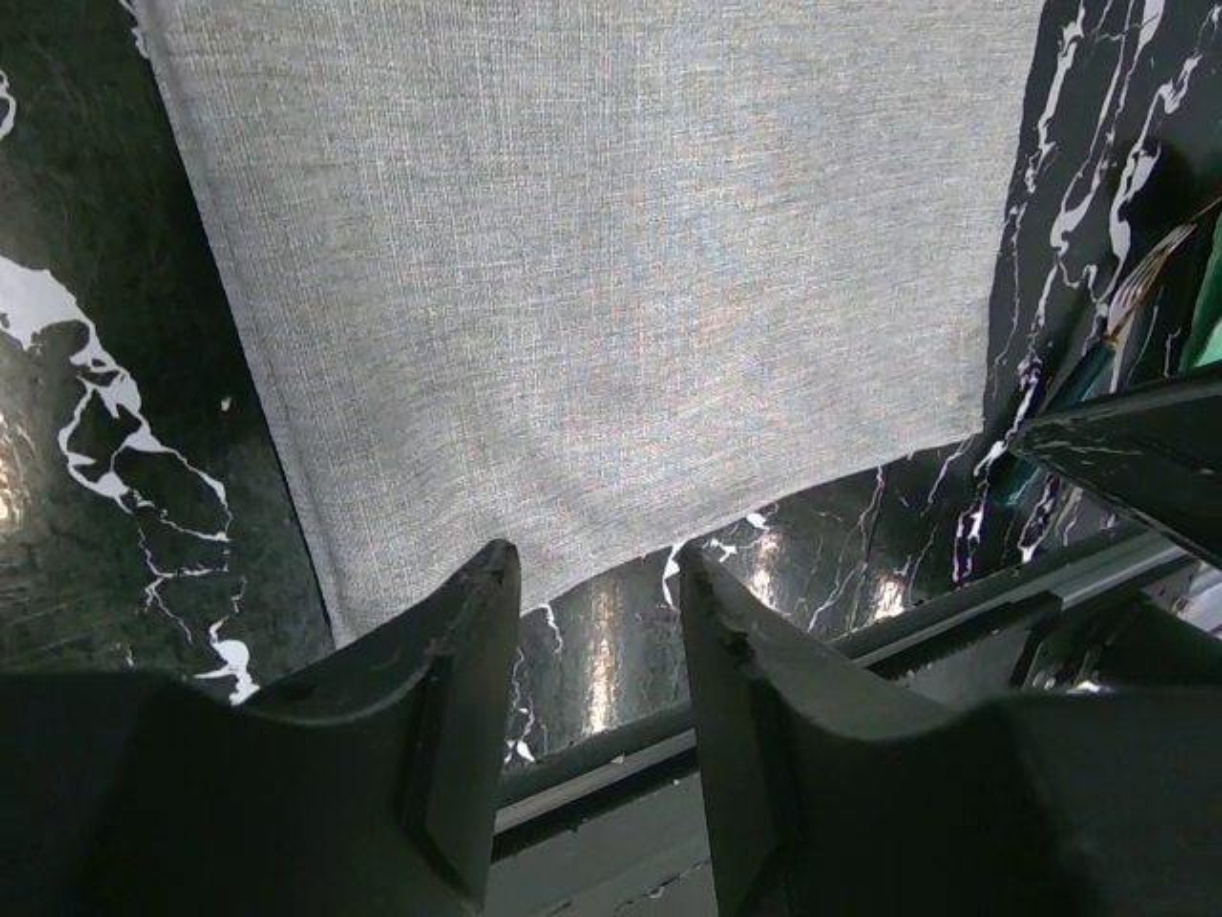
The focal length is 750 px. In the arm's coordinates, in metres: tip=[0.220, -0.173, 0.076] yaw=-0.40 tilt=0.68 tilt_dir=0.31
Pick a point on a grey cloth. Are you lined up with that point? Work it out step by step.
Grey cloth: pixel (592, 276)
Where the gripper would land if lowered straight down: (482, 448)
Offset right in the image ≈ 0.033 m
Offset up in the image ≈ 0.043 m
Image right, in the arm's axes = (cos(yaw), sin(yaw)) = (cos(-0.40), sin(-0.40)) = (0.921, -0.389)
Image up, in the arm's axes = (-sin(yaw), cos(yaw)) = (0.389, 0.921)
Move = offset right · image right + offset up · image up = 0.033 · (0.921, -0.389) + 0.043 · (0.389, 0.921) = (0.047, 0.027) m
Target = tip + move = (0.220, -0.173) + (0.047, 0.027) = (0.267, -0.146) m
Length of the move = √(0.047² + 0.027²) = 0.054 m
Lined up (within 0.02 m)? 0.054 ≥ 0.02, so no
